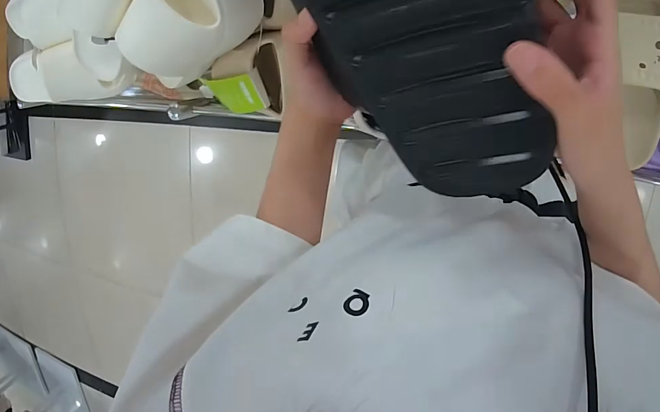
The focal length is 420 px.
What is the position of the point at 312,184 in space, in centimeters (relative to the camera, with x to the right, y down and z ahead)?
(-1.5, -1.8, 34.6)

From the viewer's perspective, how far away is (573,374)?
0.573 ft

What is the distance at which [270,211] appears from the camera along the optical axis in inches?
13.82

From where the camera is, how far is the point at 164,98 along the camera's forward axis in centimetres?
61.1

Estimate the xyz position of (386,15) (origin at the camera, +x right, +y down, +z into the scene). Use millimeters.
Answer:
(25, -81, 164)

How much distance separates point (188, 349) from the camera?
0.204 meters

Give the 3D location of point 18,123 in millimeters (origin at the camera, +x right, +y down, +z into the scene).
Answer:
(-1537, -391, 1602)

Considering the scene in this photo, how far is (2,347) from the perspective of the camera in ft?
7.155

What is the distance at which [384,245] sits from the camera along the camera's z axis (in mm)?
254

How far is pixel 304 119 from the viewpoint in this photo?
32.6cm

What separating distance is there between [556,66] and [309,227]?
0.826ft

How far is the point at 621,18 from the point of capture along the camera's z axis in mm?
302

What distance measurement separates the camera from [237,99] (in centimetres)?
47.8
